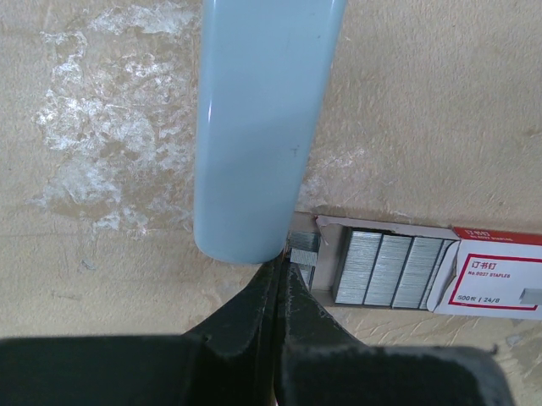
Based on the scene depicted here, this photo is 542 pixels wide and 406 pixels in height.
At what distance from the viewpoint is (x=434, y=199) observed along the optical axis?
5.61 inches

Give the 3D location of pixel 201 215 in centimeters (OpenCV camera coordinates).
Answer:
(-1.8, 0.3, 10.0)

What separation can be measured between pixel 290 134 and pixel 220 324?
0.151ft

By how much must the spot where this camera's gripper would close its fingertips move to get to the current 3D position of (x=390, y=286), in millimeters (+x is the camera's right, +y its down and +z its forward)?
(46, 10, 2)

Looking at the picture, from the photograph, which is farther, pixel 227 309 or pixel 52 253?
pixel 52 253

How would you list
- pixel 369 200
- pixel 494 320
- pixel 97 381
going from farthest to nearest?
pixel 494 320, pixel 369 200, pixel 97 381

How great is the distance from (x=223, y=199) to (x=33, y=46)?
0.08 metres

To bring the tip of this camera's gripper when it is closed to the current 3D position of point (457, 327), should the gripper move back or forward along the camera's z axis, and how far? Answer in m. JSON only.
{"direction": "forward", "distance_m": 0.025}

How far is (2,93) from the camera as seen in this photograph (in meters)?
0.12

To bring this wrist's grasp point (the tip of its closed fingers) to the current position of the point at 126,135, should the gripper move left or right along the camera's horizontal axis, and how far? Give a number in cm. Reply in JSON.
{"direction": "left", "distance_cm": 5.4}

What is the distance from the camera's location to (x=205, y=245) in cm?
10.7

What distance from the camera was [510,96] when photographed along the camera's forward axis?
12.5 cm

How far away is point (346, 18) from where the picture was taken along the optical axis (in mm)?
115

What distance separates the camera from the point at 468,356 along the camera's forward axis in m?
0.03

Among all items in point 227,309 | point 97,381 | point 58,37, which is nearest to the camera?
point 97,381

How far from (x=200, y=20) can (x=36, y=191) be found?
0.09 m

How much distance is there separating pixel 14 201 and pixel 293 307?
0.376 ft

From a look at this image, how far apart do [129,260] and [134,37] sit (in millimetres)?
84

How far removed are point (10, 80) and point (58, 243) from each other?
0.06m

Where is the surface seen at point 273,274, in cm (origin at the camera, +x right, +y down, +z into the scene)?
(0.1, 2.3, 11.7)

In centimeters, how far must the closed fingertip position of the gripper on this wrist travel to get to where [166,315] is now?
5.9

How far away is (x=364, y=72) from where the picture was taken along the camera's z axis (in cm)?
12.2

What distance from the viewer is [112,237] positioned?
0.15m

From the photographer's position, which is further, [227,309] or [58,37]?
[58,37]

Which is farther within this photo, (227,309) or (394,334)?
(394,334)

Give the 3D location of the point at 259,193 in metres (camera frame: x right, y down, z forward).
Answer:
(-0.003, -0.003, 0.095)

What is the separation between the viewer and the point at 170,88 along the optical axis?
0.12m
